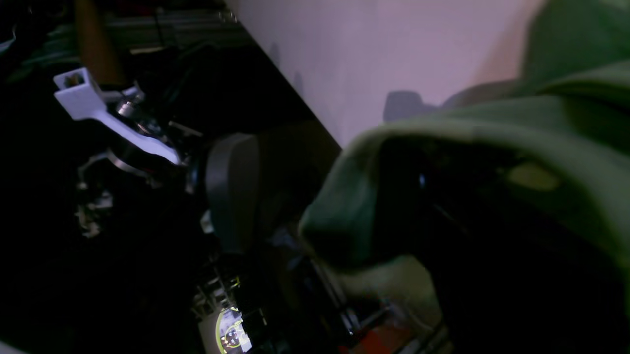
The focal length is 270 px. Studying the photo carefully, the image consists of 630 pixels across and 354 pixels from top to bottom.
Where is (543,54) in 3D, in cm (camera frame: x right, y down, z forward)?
(10.4, -5.6, 12.1)

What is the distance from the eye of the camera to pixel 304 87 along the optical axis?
1.007 ft

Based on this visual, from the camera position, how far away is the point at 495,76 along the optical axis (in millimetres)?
141

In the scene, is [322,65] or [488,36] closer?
[488,36]

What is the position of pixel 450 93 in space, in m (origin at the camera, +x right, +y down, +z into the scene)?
(0.083, -0.051, 0.165)

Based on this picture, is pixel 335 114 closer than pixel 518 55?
No

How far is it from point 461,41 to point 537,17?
0.036 m

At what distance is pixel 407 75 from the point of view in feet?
0.615

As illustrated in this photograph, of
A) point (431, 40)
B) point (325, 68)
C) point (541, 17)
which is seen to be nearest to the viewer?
point (541, 17)

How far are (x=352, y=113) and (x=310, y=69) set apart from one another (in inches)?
3.03

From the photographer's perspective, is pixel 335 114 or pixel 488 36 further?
pixel 335 114

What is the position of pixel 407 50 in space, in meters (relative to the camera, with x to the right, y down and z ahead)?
(0.062, -0.085, 0.181)

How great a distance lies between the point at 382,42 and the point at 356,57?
0.031 meters

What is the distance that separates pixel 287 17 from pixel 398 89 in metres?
0.171

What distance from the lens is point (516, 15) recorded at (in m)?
0.126

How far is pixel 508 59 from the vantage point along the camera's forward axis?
0.134 m

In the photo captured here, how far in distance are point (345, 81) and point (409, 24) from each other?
0.263 feet

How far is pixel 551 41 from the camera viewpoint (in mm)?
117

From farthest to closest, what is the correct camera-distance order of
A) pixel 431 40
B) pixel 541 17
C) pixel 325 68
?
pixel 325 68 > pixel 431 40 > pixel 541 17

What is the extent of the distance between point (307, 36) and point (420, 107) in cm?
15.0

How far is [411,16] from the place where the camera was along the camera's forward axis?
170 mm

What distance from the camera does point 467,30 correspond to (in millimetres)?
146

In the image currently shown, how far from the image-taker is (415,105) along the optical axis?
190mm
